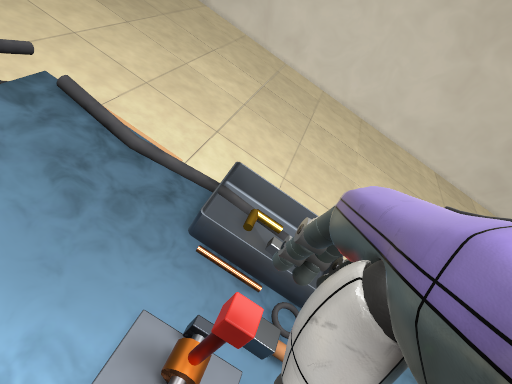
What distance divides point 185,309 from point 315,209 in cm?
196.7

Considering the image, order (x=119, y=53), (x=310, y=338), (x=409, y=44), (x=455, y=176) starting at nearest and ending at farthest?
(x=310, y=338) → (x=119, y=53) → (x=409, y=44) → (x=455, y=176)

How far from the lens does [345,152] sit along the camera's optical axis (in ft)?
10.647

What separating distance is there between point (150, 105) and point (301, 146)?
1.316 meters

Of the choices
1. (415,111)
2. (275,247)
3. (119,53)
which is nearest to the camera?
(275,247)

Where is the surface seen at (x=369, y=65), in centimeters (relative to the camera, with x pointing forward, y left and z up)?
(381.8, -133.4, 148.7)

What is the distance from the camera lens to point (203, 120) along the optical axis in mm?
2360

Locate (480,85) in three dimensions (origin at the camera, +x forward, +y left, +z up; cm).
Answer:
(359.4, -248.3, 117.8)

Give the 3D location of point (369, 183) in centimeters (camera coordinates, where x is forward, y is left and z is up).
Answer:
(306.1, -106.9, 8.0)

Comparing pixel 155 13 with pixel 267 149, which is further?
pixel 155 13

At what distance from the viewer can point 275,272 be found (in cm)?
51.1

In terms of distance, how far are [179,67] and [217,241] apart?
8.219 ft

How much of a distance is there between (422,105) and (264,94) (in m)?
2.033

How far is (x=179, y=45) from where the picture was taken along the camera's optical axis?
294.4 centimetres

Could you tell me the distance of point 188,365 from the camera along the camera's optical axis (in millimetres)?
341

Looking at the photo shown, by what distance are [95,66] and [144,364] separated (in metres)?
2.250

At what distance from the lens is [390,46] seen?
11.976 ft

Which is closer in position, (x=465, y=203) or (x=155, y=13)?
(x=155, y=13)

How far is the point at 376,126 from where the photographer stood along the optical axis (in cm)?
417.5

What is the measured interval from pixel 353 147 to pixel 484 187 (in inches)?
82.50

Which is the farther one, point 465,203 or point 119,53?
point 465,203

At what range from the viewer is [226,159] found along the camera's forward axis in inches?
86.47

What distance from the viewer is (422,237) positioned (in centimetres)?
7.5
